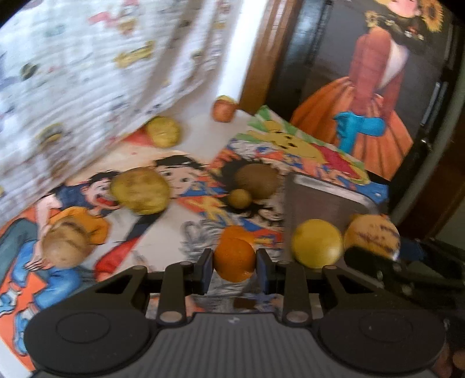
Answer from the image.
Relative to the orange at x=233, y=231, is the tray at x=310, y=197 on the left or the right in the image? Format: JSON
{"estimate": "right"}
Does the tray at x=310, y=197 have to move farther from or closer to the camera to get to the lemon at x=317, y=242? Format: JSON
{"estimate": "closer"}
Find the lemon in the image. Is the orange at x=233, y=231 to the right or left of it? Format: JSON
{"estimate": "left"}
